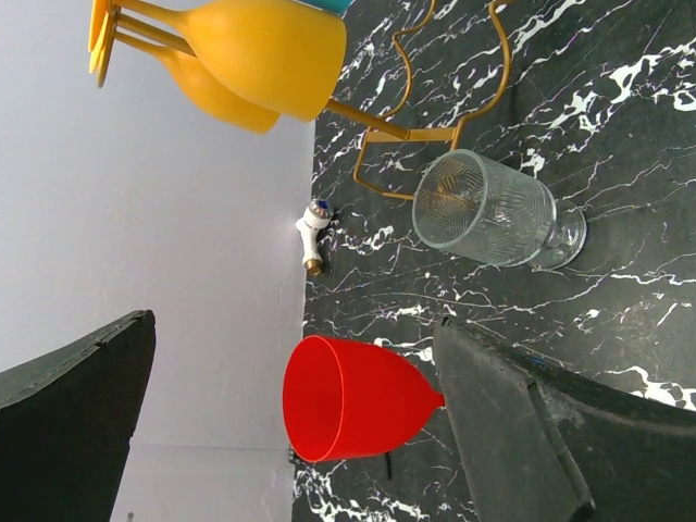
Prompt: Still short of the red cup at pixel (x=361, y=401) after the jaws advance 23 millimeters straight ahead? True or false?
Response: true

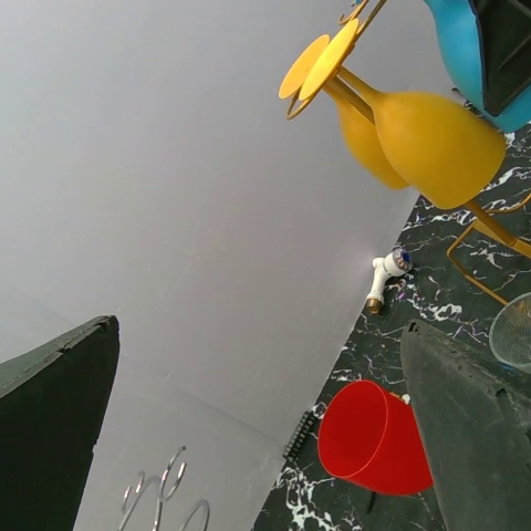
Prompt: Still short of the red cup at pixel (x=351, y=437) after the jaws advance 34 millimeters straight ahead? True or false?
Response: true

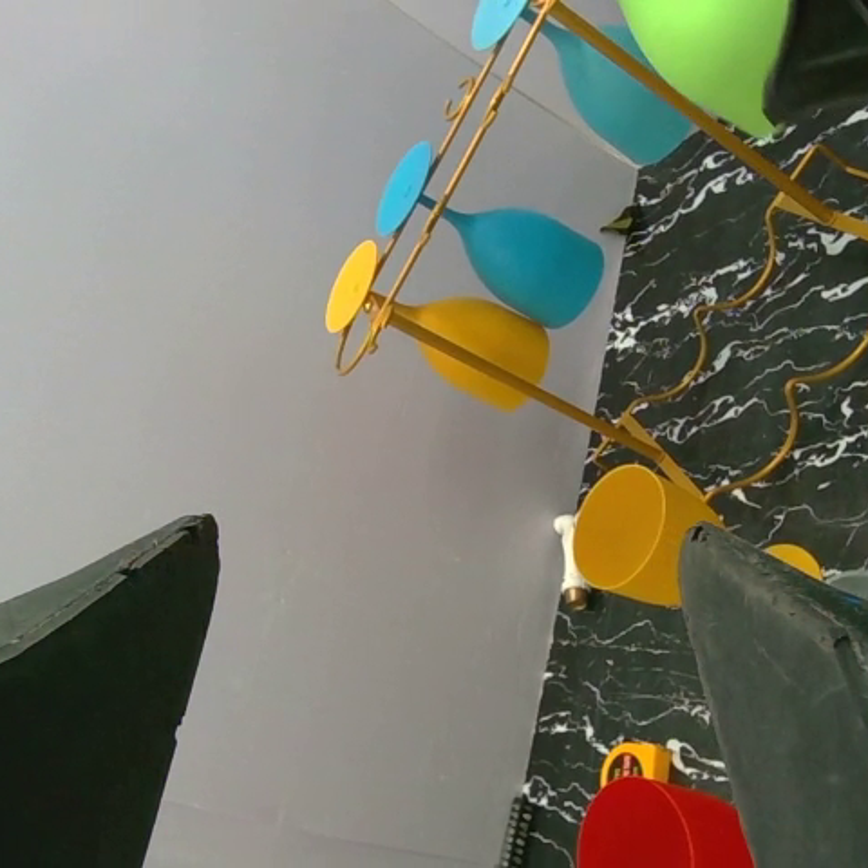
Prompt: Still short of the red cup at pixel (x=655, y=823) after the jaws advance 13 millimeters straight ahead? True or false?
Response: true

